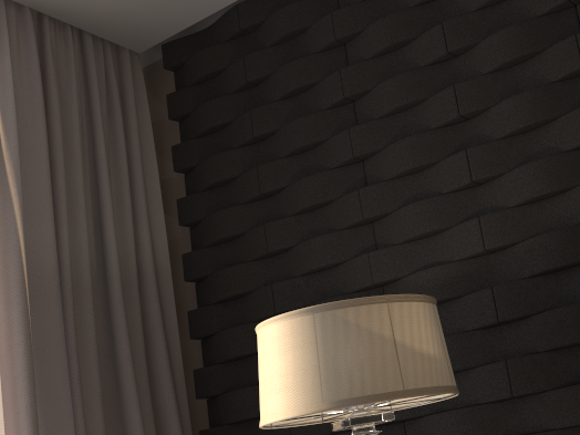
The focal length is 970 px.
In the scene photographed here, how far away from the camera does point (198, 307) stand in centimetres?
345

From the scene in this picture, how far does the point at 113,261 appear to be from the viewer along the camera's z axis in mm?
3281

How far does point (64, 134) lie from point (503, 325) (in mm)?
1613

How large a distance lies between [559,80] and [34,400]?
66.3 inches

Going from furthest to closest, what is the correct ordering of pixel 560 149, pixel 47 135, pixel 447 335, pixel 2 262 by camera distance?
pixel 47 135 > pixel 2 262 > pixel 447 335 > pixel 560 149

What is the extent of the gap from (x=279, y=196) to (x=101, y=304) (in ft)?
2.21

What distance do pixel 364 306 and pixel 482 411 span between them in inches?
26.8

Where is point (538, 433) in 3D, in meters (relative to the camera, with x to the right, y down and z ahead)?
(0.64, 0.56, 2.48)

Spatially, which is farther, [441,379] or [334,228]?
[334,228]

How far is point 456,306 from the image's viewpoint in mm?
2719

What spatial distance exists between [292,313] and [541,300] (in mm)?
750

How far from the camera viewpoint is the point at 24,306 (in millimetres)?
2910

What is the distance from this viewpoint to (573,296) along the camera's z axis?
8.14 ft

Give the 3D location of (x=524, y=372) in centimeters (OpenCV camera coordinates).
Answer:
(61, 41, 252)

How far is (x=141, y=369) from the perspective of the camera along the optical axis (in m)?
3.29

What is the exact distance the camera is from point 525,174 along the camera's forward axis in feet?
8.43

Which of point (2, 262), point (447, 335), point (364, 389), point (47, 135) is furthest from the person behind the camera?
point (47, 135)

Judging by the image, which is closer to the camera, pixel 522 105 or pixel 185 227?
pixel 522 105

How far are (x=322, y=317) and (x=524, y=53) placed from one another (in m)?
1.00

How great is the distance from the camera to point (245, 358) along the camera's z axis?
327 cm

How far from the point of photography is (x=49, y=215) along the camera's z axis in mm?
3122

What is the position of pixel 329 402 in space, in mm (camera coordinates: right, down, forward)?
(85, 388, 2079)
